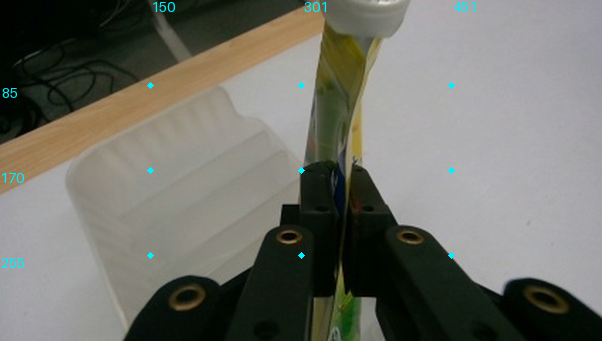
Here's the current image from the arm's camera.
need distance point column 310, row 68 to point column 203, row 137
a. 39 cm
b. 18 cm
b
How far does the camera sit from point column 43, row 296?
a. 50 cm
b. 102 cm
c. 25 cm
c
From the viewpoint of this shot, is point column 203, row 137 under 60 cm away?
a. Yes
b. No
a
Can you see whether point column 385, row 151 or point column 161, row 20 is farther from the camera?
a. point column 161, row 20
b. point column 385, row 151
a
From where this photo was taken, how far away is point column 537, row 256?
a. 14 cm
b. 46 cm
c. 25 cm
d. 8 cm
c
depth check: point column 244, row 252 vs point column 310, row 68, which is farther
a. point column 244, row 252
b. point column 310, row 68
b
